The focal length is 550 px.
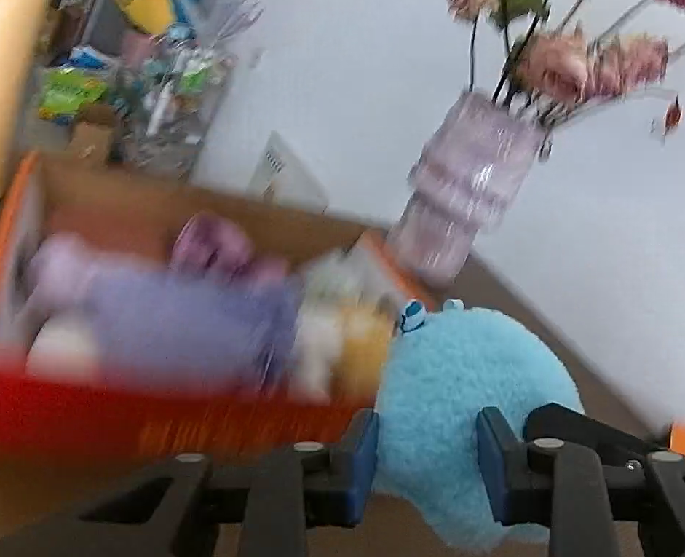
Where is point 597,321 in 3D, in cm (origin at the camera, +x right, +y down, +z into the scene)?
(36.0, 6.1, 71.4)

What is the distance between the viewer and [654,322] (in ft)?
2.106

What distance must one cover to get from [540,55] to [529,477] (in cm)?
44.7

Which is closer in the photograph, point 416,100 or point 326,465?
point 326,465

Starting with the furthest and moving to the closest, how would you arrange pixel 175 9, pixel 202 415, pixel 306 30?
pixel 175 9 > pixel 306 30 > pixel 202 415

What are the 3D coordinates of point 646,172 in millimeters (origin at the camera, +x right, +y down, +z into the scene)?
(421, -153, 670)

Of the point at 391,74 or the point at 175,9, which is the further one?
the point at 175,9

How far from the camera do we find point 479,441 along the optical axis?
0.124 meters

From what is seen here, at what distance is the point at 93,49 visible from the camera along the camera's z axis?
254.1cm

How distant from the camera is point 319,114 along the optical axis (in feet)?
4.666

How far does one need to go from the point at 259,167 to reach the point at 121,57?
1474 millimetres

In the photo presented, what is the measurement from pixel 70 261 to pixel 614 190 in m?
0.696

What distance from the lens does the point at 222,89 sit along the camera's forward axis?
6.529 feet

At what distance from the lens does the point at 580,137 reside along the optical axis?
764mm

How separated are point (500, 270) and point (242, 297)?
615 millimetres

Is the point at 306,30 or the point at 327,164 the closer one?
the point at 327,164

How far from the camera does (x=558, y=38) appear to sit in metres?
0.438

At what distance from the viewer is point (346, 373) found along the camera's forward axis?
390mm

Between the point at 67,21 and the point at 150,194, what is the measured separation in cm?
361.3

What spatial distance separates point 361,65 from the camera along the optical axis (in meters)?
1.295

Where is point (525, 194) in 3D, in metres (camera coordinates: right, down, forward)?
(0.295, -0.139, 0.844)

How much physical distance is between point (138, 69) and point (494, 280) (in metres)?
2.033

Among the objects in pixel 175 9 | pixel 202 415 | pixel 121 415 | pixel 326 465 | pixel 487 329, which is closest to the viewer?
pixel 326 465
